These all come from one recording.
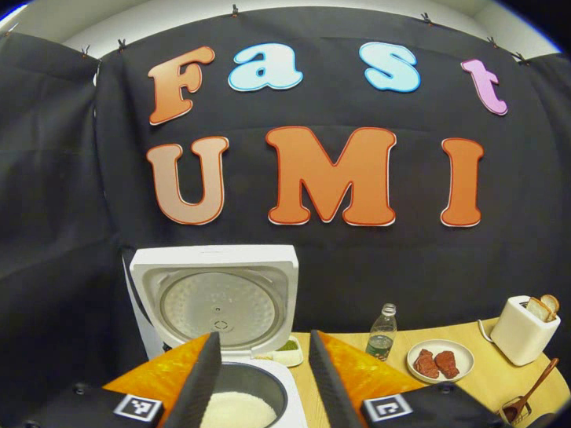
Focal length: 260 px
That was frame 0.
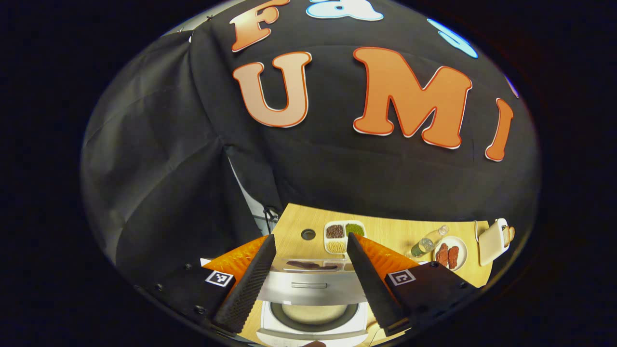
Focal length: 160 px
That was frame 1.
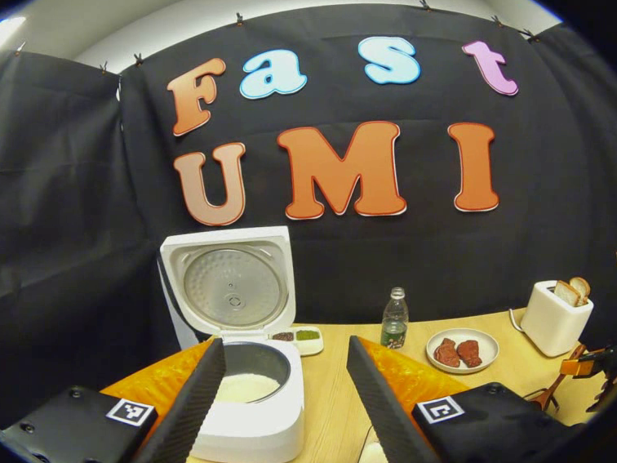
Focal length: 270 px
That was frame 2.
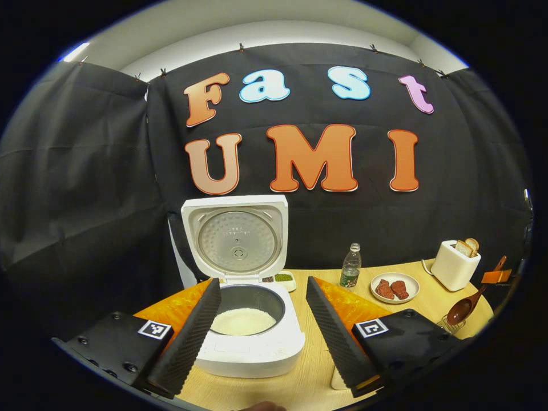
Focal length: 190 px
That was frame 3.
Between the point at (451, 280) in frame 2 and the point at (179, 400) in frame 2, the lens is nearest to the point at (179, 400) in frame 2.
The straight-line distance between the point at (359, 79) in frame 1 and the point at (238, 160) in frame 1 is 0.739 meters.
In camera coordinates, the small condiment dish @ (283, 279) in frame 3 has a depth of 0.676 meters.
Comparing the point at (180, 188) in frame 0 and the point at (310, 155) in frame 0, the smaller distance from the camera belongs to the point at (310, 155) in frame 0.
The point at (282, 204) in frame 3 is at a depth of 0.375 meters.
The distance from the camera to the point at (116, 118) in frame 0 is 0.810 meters.
